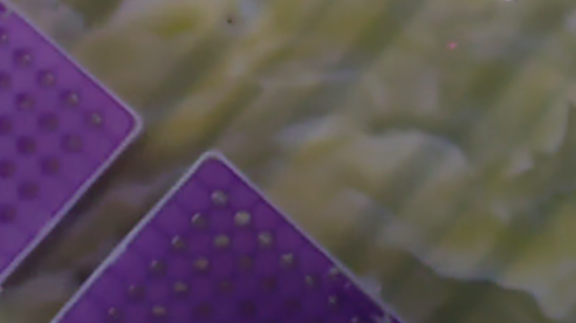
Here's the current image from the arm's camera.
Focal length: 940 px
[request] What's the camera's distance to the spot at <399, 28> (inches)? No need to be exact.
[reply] Roughly 13in.
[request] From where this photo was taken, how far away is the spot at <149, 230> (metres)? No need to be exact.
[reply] Roughly 0.27m.
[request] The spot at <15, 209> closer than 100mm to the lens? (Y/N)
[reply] N.
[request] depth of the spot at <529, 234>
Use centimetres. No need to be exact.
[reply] Roughly 32cm.
